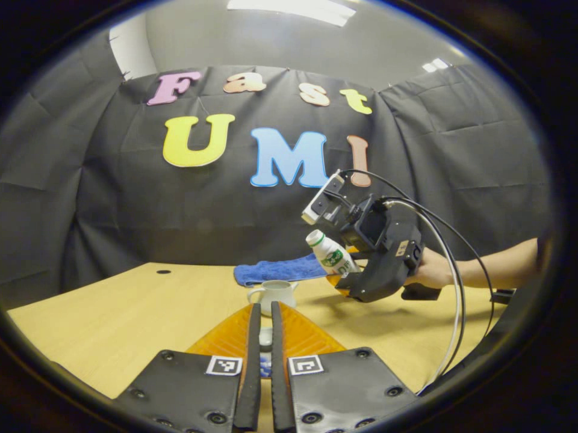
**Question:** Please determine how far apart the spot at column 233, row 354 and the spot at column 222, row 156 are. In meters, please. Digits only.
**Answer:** 0.844

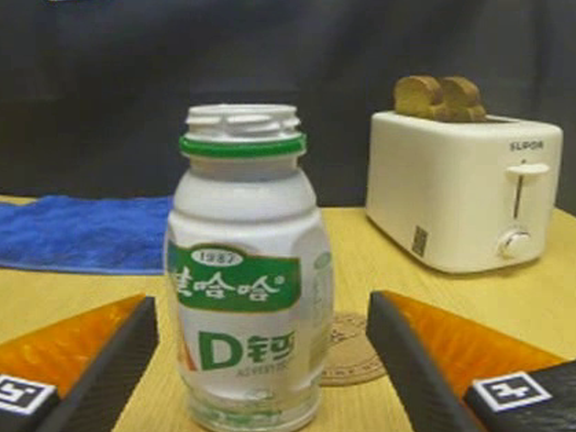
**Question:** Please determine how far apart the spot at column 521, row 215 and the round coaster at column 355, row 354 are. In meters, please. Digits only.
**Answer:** 0.201

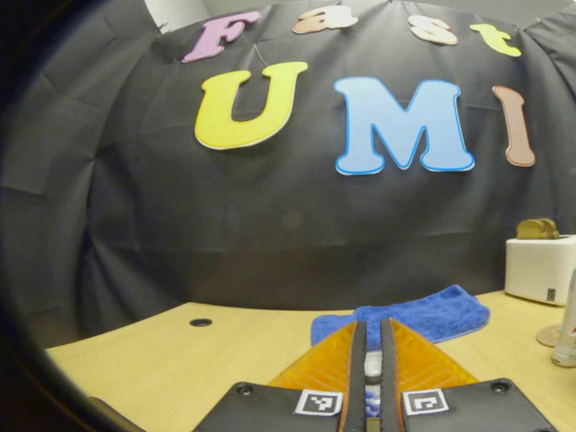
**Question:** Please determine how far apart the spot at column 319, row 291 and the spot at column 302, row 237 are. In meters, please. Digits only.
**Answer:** 0.159

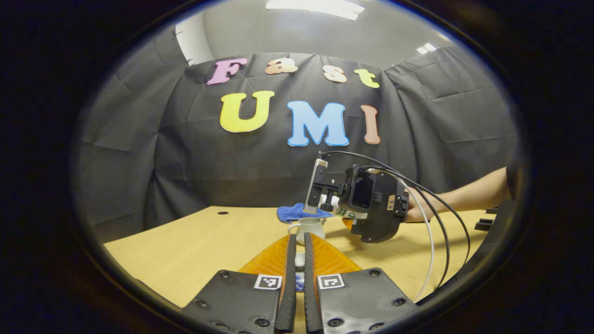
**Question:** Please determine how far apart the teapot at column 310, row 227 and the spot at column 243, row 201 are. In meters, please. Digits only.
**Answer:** 0.574

